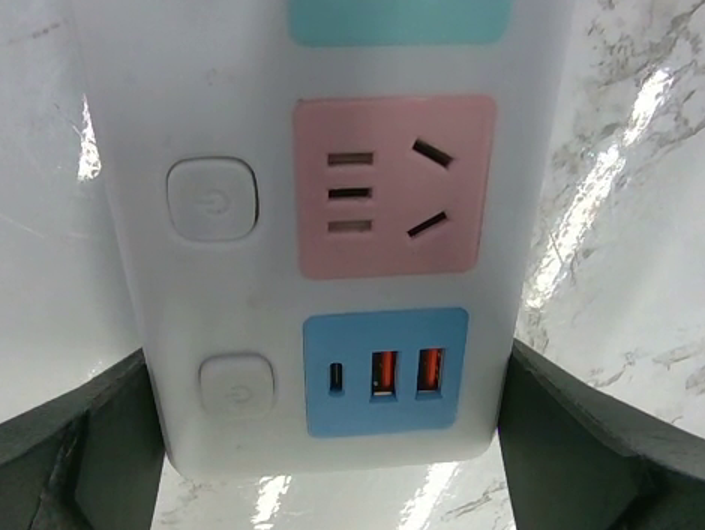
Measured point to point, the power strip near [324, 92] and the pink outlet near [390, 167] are seventeen millimetres apart.
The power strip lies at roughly ninety millimetres from the camera.
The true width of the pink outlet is thirty-two millimetres.
